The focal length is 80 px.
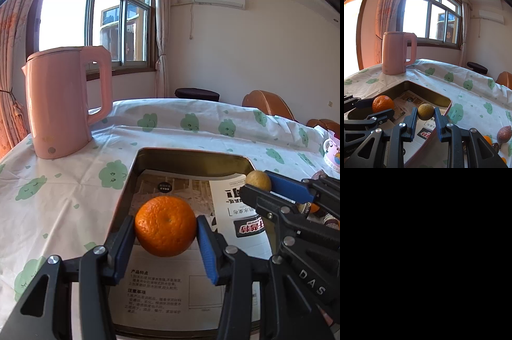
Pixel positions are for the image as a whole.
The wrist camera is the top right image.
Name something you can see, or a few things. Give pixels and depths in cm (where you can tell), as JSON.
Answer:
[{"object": "tray", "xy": [428, 90], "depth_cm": 20.6}, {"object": "brown pear-shaped fruit", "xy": [504, 134]}, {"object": "small yellow-green round fruit", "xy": [425, 112], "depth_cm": 10.5}]

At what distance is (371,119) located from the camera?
0.260ft

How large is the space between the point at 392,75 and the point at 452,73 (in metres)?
0.282

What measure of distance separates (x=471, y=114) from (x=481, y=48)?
239.7 cm

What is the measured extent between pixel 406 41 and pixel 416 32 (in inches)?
41.96

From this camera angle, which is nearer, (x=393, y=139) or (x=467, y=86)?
(x=393, y=139)

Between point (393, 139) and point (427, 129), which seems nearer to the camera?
point (393, 139)

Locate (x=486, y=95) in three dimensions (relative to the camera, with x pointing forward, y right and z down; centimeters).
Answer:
(26.8, 25.2, 4.2)

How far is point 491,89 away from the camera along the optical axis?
0.883 ft

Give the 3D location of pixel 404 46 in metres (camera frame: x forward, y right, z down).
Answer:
(0.331, -0.107, -0.180)

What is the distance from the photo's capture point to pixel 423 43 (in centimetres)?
121.4

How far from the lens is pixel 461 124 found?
0.533 feet

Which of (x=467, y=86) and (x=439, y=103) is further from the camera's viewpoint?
(x=467, y=86)

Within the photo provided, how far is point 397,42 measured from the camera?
11.87 inches

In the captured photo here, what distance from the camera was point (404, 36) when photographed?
30.2 centimetres

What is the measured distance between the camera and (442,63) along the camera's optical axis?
39.2cm

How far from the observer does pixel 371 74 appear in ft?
1.104

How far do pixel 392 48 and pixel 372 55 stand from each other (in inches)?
28.96
